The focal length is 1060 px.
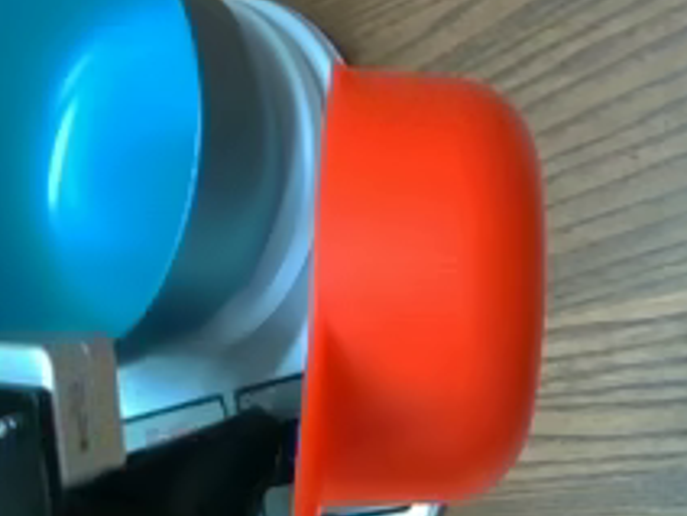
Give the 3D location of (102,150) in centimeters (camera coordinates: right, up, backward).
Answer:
(-9.8, 4.3, -42.9)

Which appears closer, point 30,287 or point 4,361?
point 4,361

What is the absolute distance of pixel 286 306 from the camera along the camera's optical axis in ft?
1.27

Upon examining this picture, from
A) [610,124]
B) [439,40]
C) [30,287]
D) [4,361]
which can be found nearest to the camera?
[4,361]

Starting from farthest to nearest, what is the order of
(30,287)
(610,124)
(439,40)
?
(30,287), (439,40), (610,124)

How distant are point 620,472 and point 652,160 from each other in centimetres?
10.0

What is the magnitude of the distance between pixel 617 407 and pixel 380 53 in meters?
0.16

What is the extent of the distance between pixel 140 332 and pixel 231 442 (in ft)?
0.19

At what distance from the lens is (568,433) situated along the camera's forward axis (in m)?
0.34

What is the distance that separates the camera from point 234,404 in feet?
1.32

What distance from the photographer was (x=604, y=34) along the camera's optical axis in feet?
1.15

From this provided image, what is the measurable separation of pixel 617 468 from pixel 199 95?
17.5 centimetres

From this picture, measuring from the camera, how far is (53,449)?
28.3 cm

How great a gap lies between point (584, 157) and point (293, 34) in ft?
0.39

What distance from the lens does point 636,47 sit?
343 millimetres

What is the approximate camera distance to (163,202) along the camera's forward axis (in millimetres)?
409

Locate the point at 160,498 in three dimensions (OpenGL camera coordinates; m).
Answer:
(-0.056, -0.074, -0.321)

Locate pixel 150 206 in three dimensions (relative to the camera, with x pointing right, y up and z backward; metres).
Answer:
(-0.075, 0.020, -0.414)

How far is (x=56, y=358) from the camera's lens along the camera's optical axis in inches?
11.21

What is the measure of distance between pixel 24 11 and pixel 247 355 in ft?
0.51

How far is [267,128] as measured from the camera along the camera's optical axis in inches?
13.94
